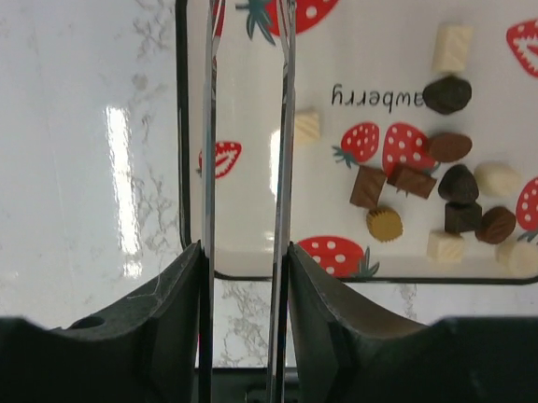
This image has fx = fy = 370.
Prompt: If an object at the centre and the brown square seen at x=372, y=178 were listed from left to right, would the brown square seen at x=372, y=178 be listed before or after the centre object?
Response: after

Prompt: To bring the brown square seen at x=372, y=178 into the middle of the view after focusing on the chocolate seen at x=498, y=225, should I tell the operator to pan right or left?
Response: left

